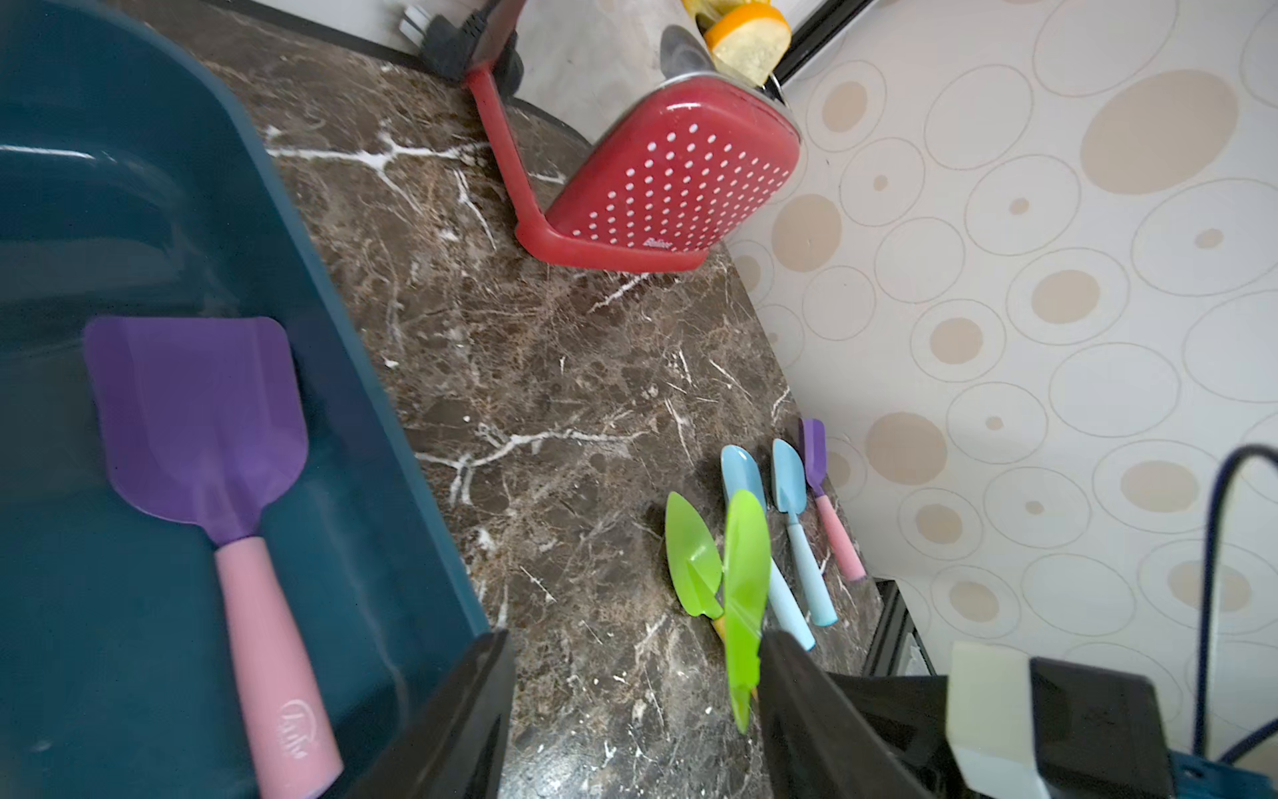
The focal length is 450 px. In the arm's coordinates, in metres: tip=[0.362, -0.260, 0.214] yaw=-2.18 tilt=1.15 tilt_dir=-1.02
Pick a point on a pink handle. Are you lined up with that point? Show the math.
Pink handle: at (281, 708)
Going straight down, the gripper lands at: (372, 666)
Offset right in the picture ≈ -0.037 m
Offset up in the picture ≈ -0.015 m
Picture right, in the arm's axes = (cos(yaw), sin(yaw)) = (cos(-2.18), sin(-2.18)) = (-0.572, -0.820)
Picture up, in the arm's axes = (-sin(yaw), cos(yaw)) = (0.820, -0.572)
Move = offset right · picture right + offset up · picture up = -0.037 · (-0.572, -0.820) + (-0.015) · (0.820, -0.572) = (0.009, 0.039) m
New position = tip + move = (0.362, -0.260) + (0.009, 0.039) = (0.371, -0.221) m
Length of the move = √(0.009² + 0.039²) = 0.040 m
Lined up (within 0.02 m)? 0.040 ≥ 0.02, so no
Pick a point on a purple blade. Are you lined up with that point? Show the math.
Purple blade: at (202, 423)
Going straight down, the gripper lands at: (372, 666)
Offset right in the picture ≈ -0.099 m
Offset up in the picture ≈ 0.089 m
Picture right, in the arm's axes = (cos(yaw), sin(yaw)) = (cos(-2.18), sin(-2.18)) = (-0.572, -0.820)
Picture up, in the arm's axes = (-sin(yaw), cos(yaw)) = (0.820, -0.572)
Move = offset right · picture right + offset up · picture up = -0.099 · (-0.572, -0.820) + 0.089 · (0.820, -0.572) = (0.130, 0.030) m
New position = tip + move = (0.362, -0.260) + (0.130, 0.030) = (0.492, -0.230) m
Length of the move = √(0.130² + 0.030²) = 0.133 m
Lined up (within 0.02 m)? 0.133 ≥ 0.02, so no
